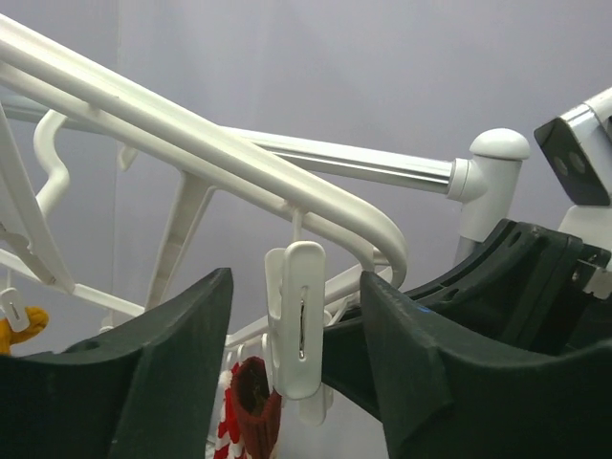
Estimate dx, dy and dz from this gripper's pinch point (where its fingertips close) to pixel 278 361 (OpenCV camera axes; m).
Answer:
(-0.005, 0.026, -0.021)

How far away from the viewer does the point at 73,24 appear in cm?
56.3

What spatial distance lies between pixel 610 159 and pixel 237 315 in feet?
1.836

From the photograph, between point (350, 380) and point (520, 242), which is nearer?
point (520, 242)

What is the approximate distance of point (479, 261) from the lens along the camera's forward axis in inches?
6.74

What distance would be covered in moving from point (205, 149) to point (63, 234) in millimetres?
578

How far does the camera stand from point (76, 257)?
24.23 inches

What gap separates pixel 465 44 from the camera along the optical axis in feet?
1.375

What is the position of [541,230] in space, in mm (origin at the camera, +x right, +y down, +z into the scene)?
(92, -1, 140)

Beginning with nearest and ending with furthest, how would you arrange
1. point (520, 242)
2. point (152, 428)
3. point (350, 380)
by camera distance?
point (152, 428), point (520, 242), point (350, 380)

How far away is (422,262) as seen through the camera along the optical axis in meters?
0.490

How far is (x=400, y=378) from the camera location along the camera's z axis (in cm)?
9.2

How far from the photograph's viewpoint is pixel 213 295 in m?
0.120

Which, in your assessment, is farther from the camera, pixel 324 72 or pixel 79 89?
pixel 324 72

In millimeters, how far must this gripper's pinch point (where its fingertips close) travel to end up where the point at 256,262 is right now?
451

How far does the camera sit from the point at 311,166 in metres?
0.238

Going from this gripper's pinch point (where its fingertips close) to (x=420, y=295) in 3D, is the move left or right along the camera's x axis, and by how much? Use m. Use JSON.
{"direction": "right", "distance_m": 0.059}

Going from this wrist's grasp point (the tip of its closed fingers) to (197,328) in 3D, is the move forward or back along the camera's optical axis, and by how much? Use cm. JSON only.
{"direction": "back", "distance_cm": 4.8}

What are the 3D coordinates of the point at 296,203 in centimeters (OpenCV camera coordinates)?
(-0.1, -1.0, 12.7)

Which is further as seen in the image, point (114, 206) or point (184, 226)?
point (114, 206)

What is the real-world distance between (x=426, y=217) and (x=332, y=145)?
0.280 m

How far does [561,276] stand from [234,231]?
0.497 meters

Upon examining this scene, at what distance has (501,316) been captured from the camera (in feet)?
0.481

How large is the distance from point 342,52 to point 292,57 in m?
0.066

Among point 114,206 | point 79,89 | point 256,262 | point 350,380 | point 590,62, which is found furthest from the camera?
point 114,206

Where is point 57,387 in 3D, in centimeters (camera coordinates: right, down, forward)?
(-3.0, 2.0, 4.7)

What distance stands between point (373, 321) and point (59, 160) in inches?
11.49
